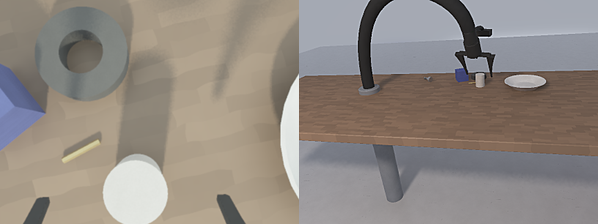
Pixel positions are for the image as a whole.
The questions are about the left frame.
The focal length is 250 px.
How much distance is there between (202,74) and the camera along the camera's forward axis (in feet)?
0.644

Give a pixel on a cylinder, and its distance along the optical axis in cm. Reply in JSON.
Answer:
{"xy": [136, 191], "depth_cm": 13.8}

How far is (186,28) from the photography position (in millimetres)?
200

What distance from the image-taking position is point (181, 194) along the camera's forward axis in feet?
0.614

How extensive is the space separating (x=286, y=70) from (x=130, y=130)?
129mm

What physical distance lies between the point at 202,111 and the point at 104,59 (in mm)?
84

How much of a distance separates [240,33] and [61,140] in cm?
16.3

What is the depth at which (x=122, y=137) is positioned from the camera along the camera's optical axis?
0.625ft

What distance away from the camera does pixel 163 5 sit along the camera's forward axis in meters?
0.201

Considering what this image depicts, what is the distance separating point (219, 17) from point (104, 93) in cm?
10.9

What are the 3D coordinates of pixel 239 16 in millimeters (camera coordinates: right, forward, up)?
(70, 201, 75)

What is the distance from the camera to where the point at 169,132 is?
19.2 centimetres

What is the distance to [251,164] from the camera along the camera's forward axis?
0.190 metres

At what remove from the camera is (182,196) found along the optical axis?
0.187m

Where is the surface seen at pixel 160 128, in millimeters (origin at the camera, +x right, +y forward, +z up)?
(9, 192, -13)
